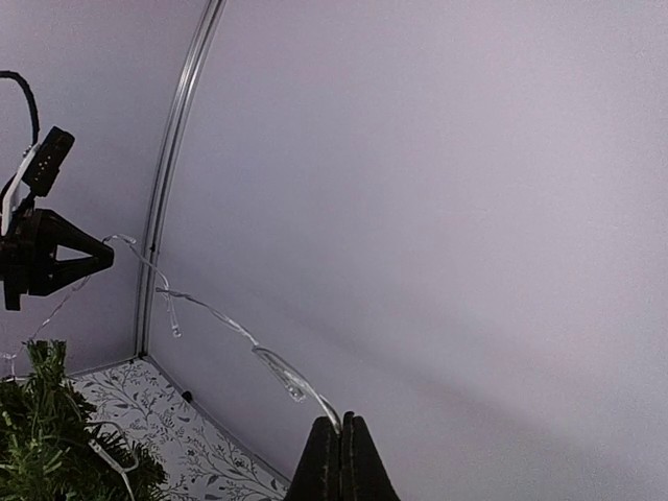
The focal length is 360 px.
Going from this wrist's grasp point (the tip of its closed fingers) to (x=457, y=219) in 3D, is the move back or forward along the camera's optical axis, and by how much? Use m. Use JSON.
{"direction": "forward", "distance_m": 0.327}

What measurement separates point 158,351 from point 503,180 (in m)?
0.813

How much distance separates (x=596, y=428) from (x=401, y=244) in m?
0.365

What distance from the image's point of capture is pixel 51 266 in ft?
0.786

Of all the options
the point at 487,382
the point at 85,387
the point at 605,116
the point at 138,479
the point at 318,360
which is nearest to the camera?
the point at 138,479

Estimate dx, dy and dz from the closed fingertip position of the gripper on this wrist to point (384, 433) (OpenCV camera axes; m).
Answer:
(0.072, 0.224, 0.386)

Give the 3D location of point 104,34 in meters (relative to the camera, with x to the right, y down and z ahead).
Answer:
(-0.417, -0.386, 0.470)

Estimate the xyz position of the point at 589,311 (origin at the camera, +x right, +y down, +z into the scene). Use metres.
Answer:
(0.298, 0.074, 0.340)

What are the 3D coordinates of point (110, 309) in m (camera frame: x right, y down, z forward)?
(-0.522, 0.142, 0.704)

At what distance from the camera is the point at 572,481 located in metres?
0.337

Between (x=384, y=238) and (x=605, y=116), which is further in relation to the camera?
(x=384, y=238)

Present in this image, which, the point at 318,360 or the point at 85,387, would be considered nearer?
the point at 318,360

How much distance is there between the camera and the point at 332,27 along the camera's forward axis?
490 millimetres

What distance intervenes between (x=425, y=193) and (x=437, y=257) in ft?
0.269

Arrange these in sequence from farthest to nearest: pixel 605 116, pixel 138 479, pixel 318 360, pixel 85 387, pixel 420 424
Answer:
pixel 85 387
pixel 318 360
pixel 420 424
pixel 605 116
pixel 138 479

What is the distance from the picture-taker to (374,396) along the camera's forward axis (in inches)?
19.17

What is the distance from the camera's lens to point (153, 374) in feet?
2.374

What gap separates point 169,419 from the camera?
61.2 cm

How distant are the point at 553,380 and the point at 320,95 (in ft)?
1.684

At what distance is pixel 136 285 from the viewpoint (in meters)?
0.751

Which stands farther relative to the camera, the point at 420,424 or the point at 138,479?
the point at 420,424

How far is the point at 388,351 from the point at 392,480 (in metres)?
0.225

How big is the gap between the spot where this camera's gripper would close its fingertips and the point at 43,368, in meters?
0.219

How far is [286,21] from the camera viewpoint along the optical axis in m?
0.534

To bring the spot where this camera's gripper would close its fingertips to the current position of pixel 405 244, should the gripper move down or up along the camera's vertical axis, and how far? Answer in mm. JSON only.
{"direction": "up", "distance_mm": 57}

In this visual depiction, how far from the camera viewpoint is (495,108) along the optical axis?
1.258 feet

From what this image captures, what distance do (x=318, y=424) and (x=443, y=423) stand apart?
1.406ft
